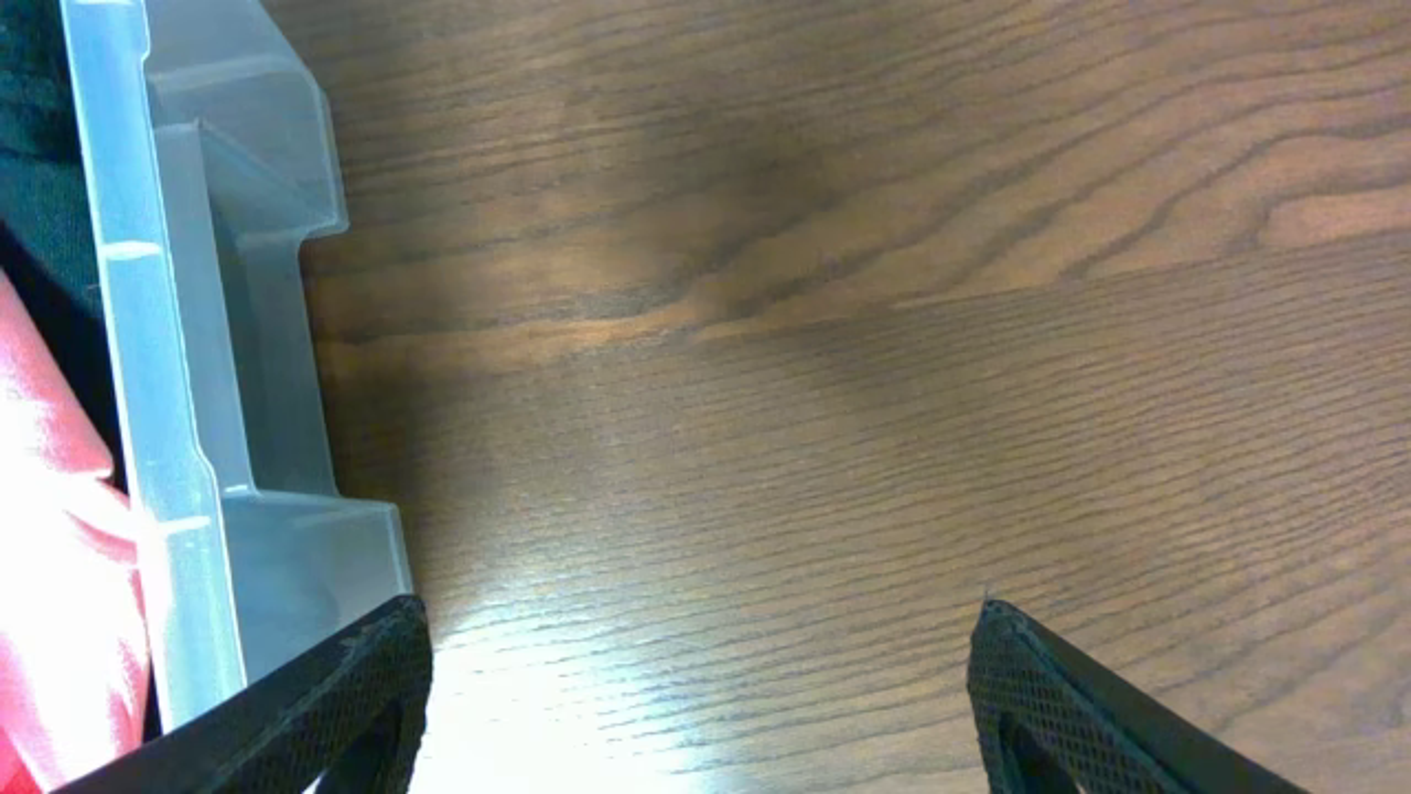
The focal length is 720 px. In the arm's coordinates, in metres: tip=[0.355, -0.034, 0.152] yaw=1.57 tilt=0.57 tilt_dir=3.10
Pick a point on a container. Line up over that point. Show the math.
Container: pixel (203, 345)
Going straight down, the gripper lands at: (688, 553)
Offset right in the image ≈ -0.095 m
Offset up in the image ≈ 0.049 m
Image right, in the arm's axes = (cos(yaw), sin(yaw)) = (cos(1.57), sin(1.57)) = (0.001, 1.000)
Image up, in the arm's axes = (-sin(yaw), cos(yaw)) = (-1.000, 0.001)
Move = offset right × image right + offset up × image up = -0.095 × (0.001, 1.000) + 0.049 × (-1.000, 0.001) = (-0.049, -0.095) m
Target = tip + move = (0.355, -0.034) + (-0.049, -0.095) = (0.306, -0.129) m
Distance to move = √((-0.049)² + (-0.095)²) = 0.107 m
Lined up before moving (within 0.02 m)? 0.107 ≥ 0.02, so no
